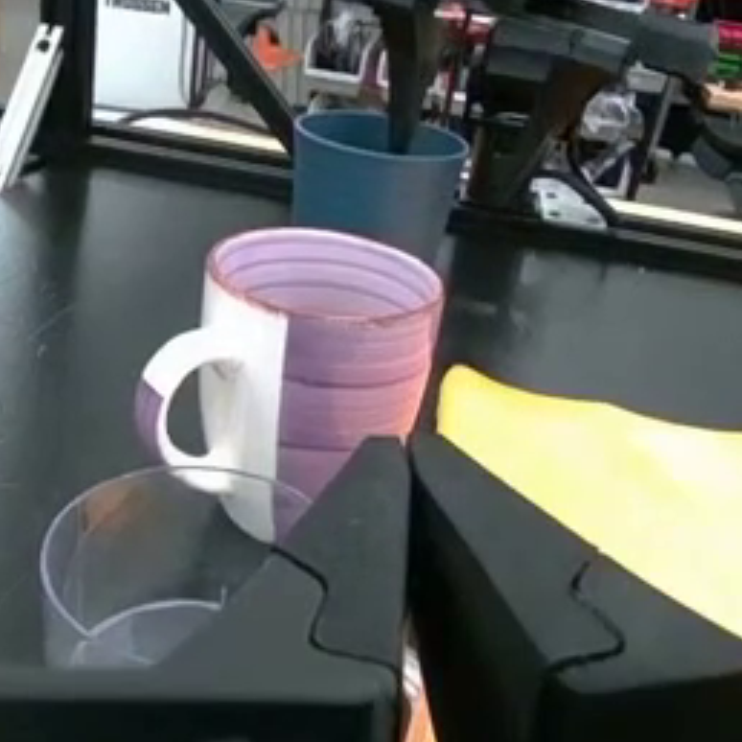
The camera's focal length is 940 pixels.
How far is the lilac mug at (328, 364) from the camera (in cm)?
33.4
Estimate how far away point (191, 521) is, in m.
0.253
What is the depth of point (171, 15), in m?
3.426
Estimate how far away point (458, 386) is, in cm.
46.8
